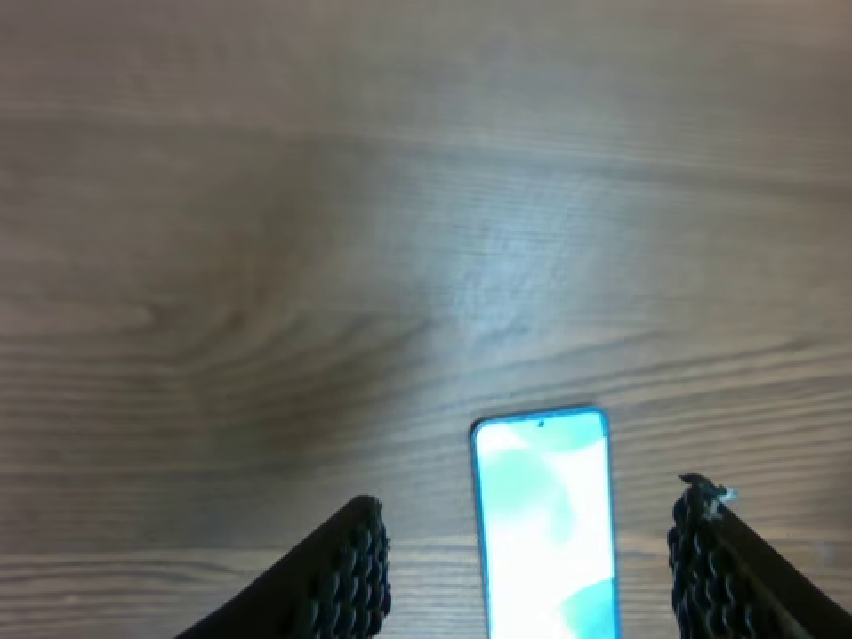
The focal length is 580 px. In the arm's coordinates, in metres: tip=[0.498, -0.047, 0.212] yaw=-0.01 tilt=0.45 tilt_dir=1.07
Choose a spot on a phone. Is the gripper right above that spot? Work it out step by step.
Phone: pixel (543, 497)
Spot straight below the gripper: (419, 359)
Gap right in the image ~ 0.067 m
Gap up in the image ~ -0.076 m
Image right, in the arm's axes = (cos(yaw), sin(yaw)) = (cos(-0.01), sin(-0.01)) = (1.000, -0.010)
Image up, in the arm's axes = (-sin(yaw), cos(yaw)) = (0.010, 1.000)
Move = gap right * image right + gap up * image up = 0.067 * (1.000, -0.010) + (-0.076) * (0.010, 1.000) = (0.066, -0.077) m
Goal = tip + move = (0.498, -0.047) + (0.066, -0.077) = (0.564, -0.124) m
Distance to move = sqrt(0.066**2 + (-0.077)**2) = 0.101 m
Lined up (within 0.02 m)? 0.101 >= 0.02, so no
